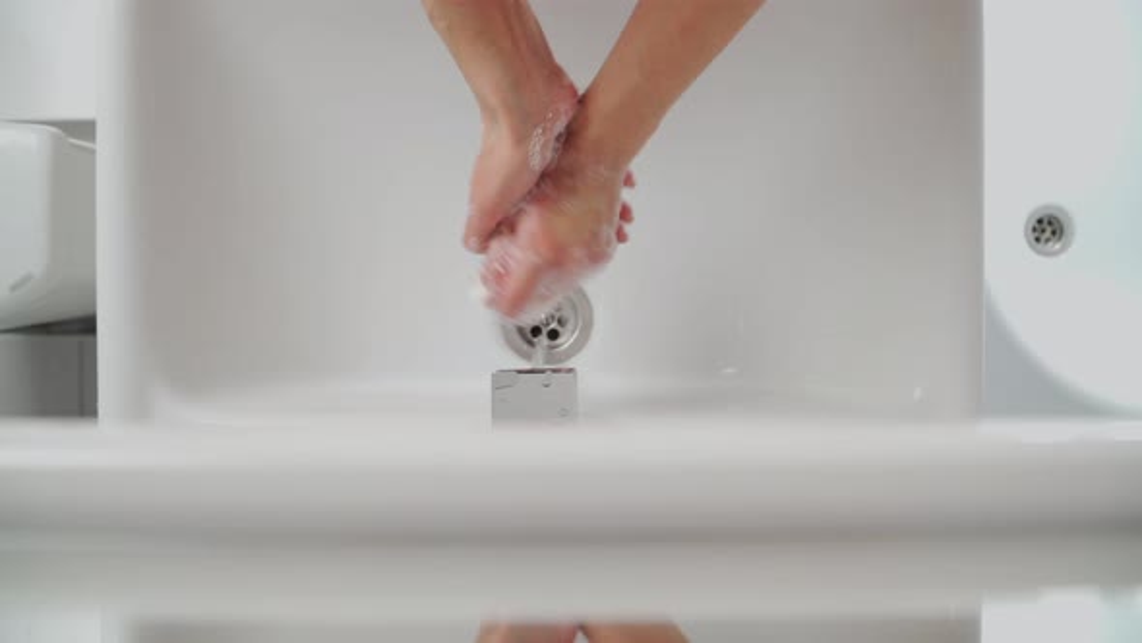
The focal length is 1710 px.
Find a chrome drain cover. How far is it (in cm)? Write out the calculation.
Pixel: (554, 332)
Edges: (511, 351), (593, 312)
Size in the image = sqrt((593 - 511)^2 + (351 - 312)^2) = 91 px
Real size ≈ 6.5 cm
Distance from the camera = focal length * real size / size in the image = 1710 * 6.5 / 91 = 122.1 cm
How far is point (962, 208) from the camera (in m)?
1.104
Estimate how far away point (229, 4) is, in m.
1.176
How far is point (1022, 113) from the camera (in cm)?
159.9
